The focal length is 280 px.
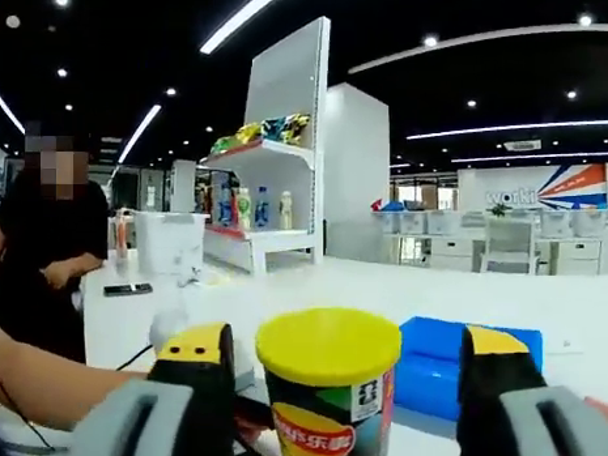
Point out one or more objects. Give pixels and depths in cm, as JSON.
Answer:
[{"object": "yellow lid", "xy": [328, 346], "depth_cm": 11.6}]

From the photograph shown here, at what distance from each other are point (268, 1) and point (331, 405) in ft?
7.341

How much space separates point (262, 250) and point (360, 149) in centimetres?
242.4

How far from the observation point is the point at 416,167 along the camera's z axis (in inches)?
199.02

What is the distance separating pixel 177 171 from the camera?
6371mm

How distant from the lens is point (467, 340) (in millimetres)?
86

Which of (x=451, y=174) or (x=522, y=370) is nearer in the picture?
(x=522, y=370)

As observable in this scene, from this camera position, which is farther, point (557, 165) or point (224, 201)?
point (557, 165)

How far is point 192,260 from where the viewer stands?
1.054 metres

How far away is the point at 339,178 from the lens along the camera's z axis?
2.975 m

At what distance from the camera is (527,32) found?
1378 millimetres

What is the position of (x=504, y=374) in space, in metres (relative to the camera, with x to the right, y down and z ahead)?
(0.058, 0.048, 0.059)

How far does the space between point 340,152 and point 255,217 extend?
70.89 inches

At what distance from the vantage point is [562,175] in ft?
15.185

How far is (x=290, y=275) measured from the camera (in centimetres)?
109.5

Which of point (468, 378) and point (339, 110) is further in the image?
point (339, 110)

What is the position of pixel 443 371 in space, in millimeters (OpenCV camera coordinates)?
(209, 238, 356)

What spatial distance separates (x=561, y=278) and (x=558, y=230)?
1.377 meters
